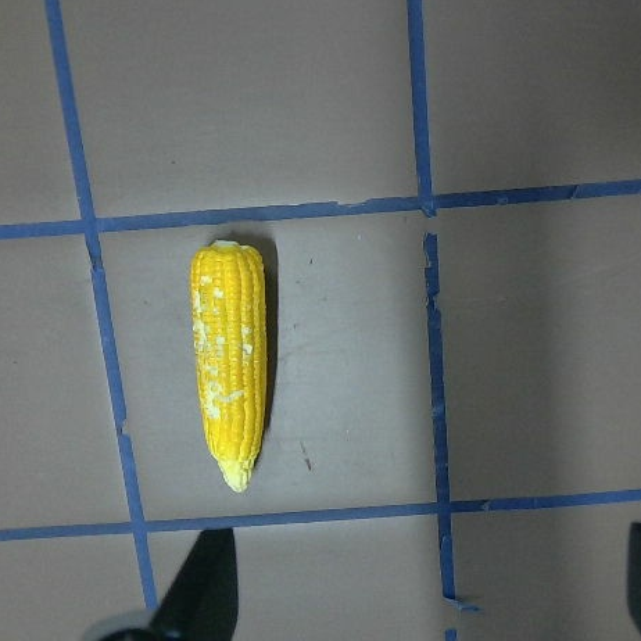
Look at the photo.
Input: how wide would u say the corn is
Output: Around 45 mm
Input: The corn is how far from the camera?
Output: Around 417 mm
